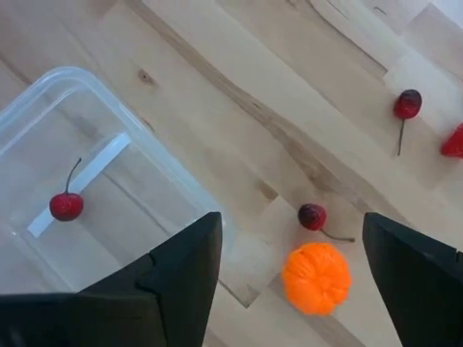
**How wide must the gripper open to fit around the orange ball at pixel <316, 278> in millimeters?**
52

**Checking: how far is the orange ball at pixel <316, 278> from my camera right now in millimeters?**
224

**What's the as-the-crow-flies distance from the single stemmed cherry at pixel <66, 204> to the dark cherry at pixel <312, 217> in millimeters?**
191

